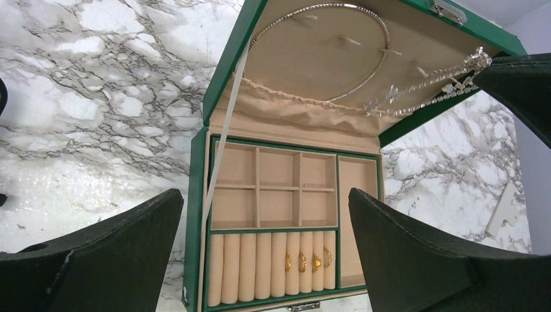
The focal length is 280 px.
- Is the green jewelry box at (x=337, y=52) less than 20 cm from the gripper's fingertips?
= yes
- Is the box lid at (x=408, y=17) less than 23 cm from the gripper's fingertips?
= yes
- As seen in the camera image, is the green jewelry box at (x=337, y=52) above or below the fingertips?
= above
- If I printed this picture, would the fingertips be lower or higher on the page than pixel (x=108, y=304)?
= higher
